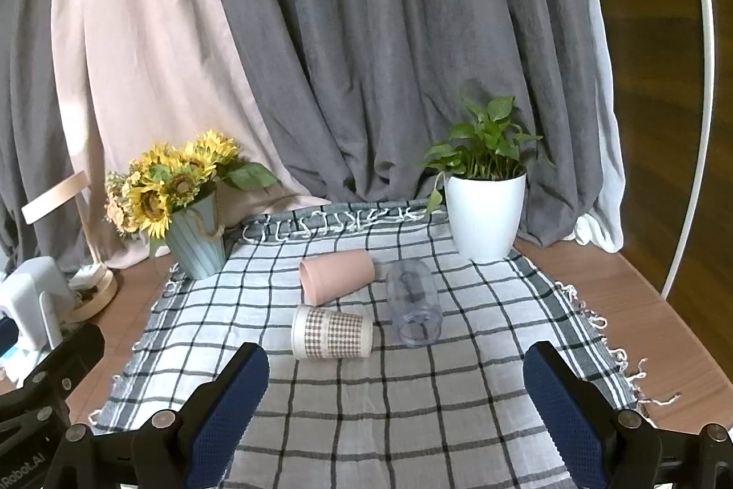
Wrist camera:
### What's the actual width across the pink cup at pixel <337, 276>?
~7.0 centimetres

### To grasp the brown-checked paper cup at pixel <332, 332>, what opening width is needed?
~6.4 centimetres

### Decide: the brown-checked paper cup at pixel <332, 332> or the pink cup at pixel <337, 276>, larger in actual size.
the pink cup

### I'm trying to figure out if the checked cloth at pixel <391, 429> or the sunflower vase at pixel <194, 241> is closer to the camera. Which?
the checked cloth

### How far apart, point to point, are the white plant pot at pixel <484, 223> and the pink cup at pixel <337, 276>?
~24.8 centimetres

